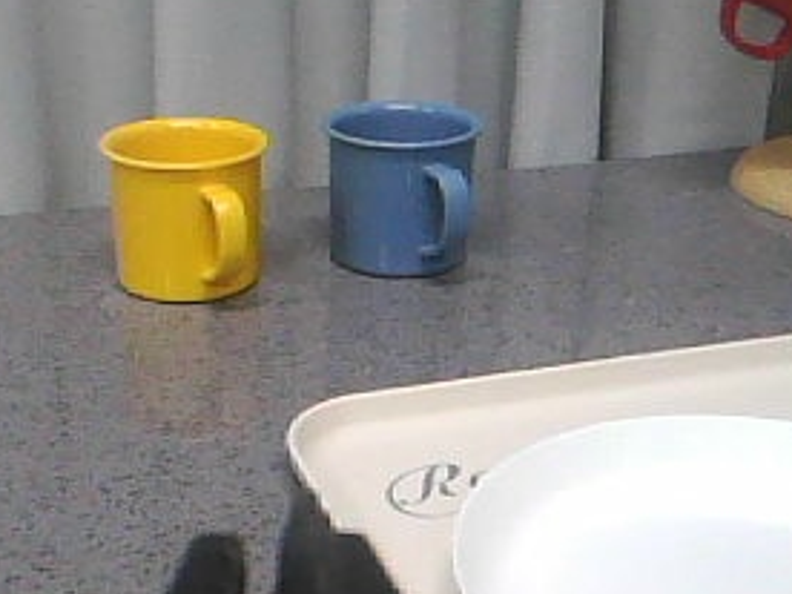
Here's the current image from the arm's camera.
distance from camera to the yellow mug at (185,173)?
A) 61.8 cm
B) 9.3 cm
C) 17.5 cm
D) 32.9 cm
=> A) 61.8 cm
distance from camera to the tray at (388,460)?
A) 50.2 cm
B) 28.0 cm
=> A) 50.2 cm
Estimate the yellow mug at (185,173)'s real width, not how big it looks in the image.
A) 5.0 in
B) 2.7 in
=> B) 2.7 in
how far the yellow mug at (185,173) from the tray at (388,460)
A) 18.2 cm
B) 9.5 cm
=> A) 18.2 cm
